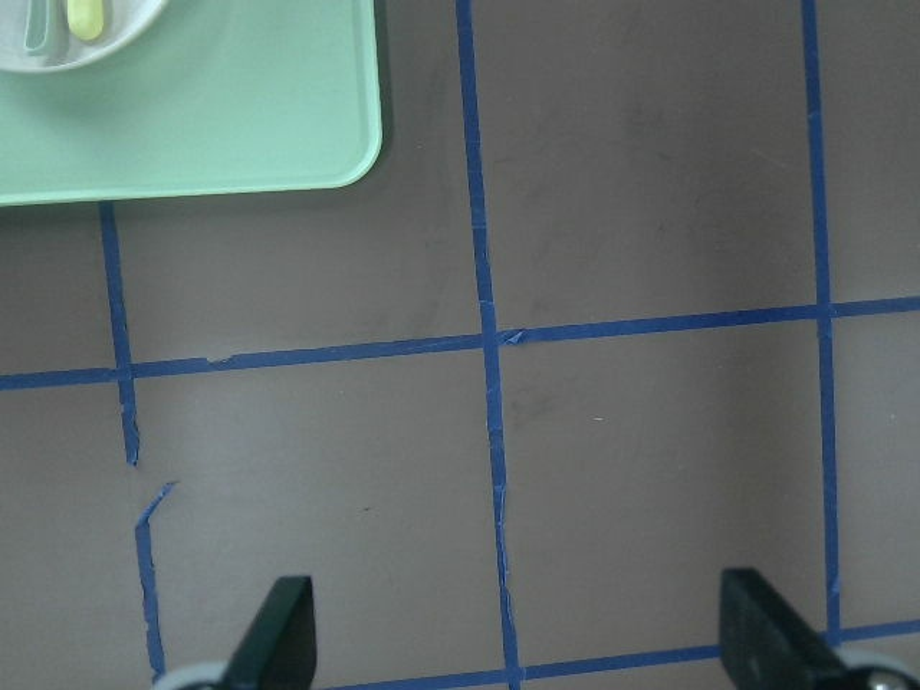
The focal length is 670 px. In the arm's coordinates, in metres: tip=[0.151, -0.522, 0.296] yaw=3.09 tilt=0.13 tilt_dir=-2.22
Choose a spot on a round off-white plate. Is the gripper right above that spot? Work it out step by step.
Round off-white plate: pixel (68, 56)
Where the gripper would land: (454, 431)
Error right in the image: about -0.241 m
Error up in the image: about 0.250 m
Image right, in the arm's axes = (cos(yaw), sin(yaw)) = (cos(3.09), sin(3.09)) = (-0.999, 0.052)
Image up, in the arm's axes = (-sin(yaw), cos(yaw)) = (-0.052, -0.999)
Move = error right * image right + error up * image up = -0.241 * (-0.999, 0.052) + 0.250 * (-0.052, -0.999) = (0.228, -0.262) m
Goal = tip + move = (0.151, -0.522) + (0.228, -0.262) = (0.379, -0.784) m
Length of the move = sqrt(0.228^2 + (-0.262)^2) = 0.347 m
Lined up (within 0.02 m)? 0.347 >= 0.02, so no
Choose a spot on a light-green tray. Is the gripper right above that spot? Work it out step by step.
Light-green tray: pixel (237, 94)
Where the gripper would land: (454, 431)
Error right in the image: about -0.136 m
Error up in the image: about 0.226 m
Image right, in the arm's axes = (cos(yaw), sin(yaw)) = (cos(3.09), sin(3.09)) = (-0.999, 0.052)
Image up, in the arm's axes = (-sin(yaw), cos(yaw)) = (-0.052, -0.999)
Move = error right * image right + error up * image up = -0.136 * (-0.999, 0.052) + 0.226 * (-0.052, -0.999) = (0.124, -0.233) m
Goal = tip + move = (0.151, -0.522) + (0.124, -0.233) = (0.275, -0.755) m
Length of the move = sqrt(0.124^2 + (-0.233)^2) = 0.264 m
Lined up (within 0.02 m)? 0.264 >= 0.02, so no
